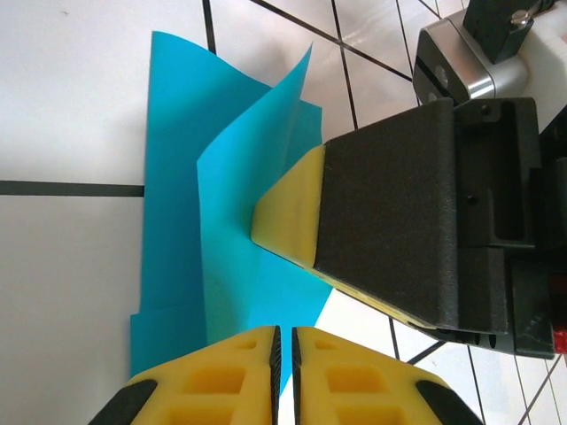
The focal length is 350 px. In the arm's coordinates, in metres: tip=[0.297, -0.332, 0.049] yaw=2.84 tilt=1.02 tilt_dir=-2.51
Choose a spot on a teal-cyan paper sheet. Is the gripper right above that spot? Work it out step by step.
Teal-cyan paper sheet: pixel (199, 303)
Spot straight below the gripper: (207, 337)
Gap right in the picture ≈ -0.004 m
Gap up in the picture ≈ 0.011 m
Picture right, in the arm's axes = (cos(yaw), sin(yaw)) = (cos(2.84), sin(2.84)) = (-0.955, 0.297)
Picture up, in the arm's axes = (-sin(yaw), cos(yaw)) = (-0.297, -0.955)
Move = gap right * picture right + gap up * picture up = -0.004 * (-0.955, 0.297) + 0.011 * (-0.297, -0.955) = (0.001, -0.012) m
New position = tip + move = (0.297, -0.332) + (0.001, -0.012) = (0.298, -0.344) m
Distance to move = sqrt(0.001^2 + (-0.012)^2) = 0.012 m
Lined up (within 0.02 m)? 0.012 < 0.02, so yes
